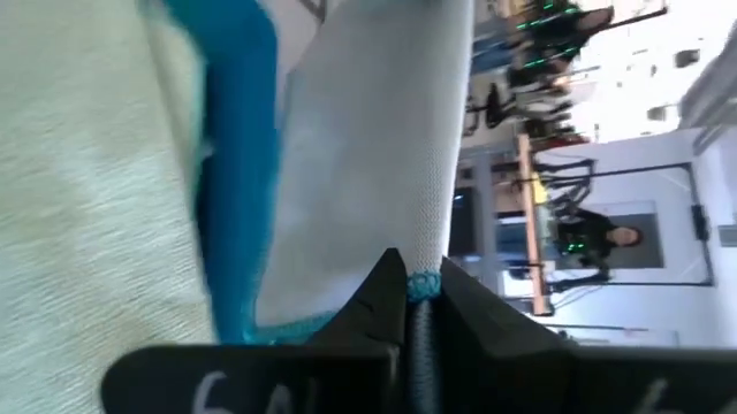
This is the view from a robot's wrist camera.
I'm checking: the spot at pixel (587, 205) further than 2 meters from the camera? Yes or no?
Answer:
yes
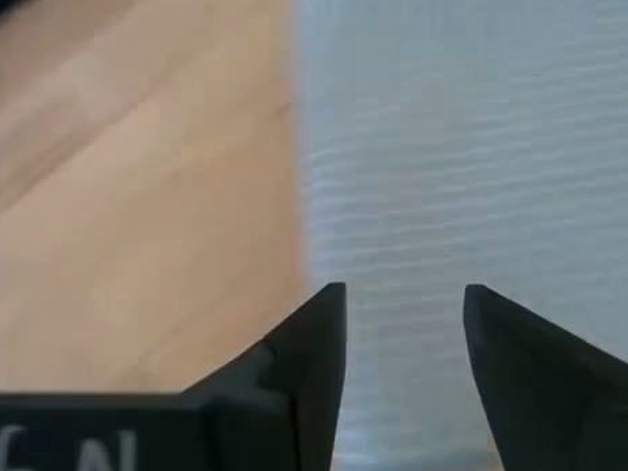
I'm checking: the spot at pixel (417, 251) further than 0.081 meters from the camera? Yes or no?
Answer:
yes
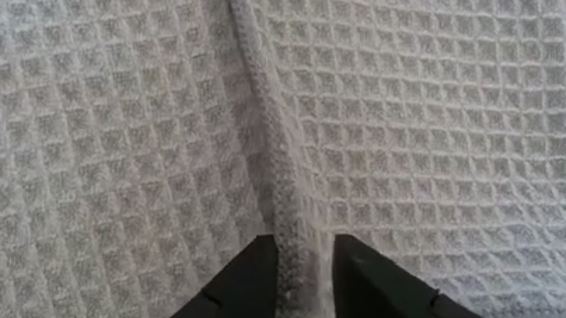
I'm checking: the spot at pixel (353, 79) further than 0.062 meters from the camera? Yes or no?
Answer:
yes
